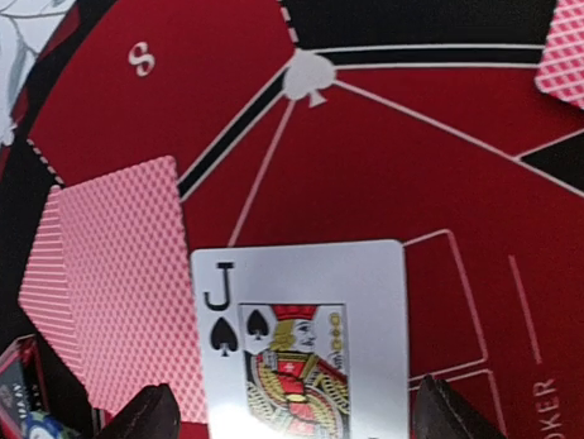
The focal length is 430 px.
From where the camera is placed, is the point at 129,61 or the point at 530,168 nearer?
the point at 530,168

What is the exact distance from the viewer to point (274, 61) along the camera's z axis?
0.12 m

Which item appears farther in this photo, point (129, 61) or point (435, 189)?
point (129, 61)

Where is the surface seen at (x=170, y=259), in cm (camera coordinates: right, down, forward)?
(-3.8, 1.3, 13.2)

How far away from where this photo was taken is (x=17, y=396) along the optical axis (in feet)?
0.54

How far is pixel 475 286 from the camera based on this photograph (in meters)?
0.10

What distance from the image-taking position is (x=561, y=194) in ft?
0.29

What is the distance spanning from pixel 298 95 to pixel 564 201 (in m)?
0.07

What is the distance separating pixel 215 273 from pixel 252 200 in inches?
0.97

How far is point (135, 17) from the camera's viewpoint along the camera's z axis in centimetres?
14.0

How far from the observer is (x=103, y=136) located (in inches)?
5.71

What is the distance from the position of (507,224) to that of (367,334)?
0.147 feet

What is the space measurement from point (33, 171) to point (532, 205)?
0.18 meters

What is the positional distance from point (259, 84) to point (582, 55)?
88mm

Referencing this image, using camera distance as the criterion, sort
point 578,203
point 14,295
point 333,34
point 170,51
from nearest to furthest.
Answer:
point 578,203 → point 333,34 → point 170,51 → point 14,295

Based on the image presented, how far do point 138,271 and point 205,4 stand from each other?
0.09 m

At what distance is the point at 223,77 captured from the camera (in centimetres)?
12.4

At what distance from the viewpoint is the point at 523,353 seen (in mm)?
92

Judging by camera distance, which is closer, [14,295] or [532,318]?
[532,318]

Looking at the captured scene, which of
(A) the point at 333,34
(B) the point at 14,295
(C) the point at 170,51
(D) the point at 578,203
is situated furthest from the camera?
(B) the point at 14,295

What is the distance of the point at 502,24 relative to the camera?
0.303 feet

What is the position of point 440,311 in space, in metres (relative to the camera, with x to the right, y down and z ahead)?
(0.036, 0.023, 0.101)

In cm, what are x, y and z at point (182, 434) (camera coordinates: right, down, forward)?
(-3.7, 7.4, 13.3)
